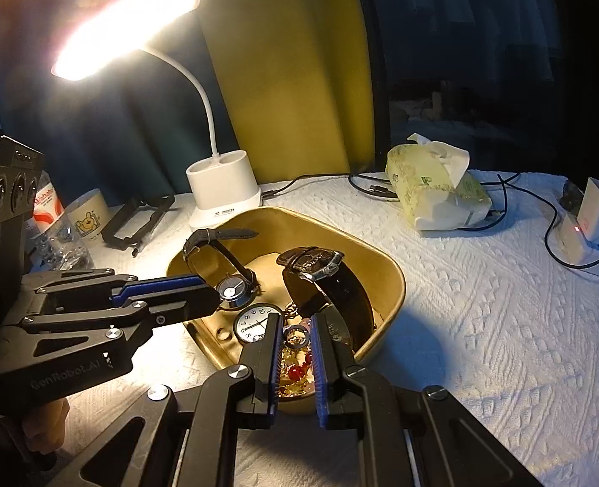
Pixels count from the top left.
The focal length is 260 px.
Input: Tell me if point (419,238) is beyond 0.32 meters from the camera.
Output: No.
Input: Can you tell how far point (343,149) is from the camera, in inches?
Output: I'd estimate 14.2 inches.
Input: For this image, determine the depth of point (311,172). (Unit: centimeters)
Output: Depth: 39.3 centimeters.
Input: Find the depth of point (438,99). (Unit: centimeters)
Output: About 32.7 centimeters.
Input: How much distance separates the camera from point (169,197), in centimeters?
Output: Approximately 35.7 centimeters.
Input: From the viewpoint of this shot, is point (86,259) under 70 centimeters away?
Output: Yes.
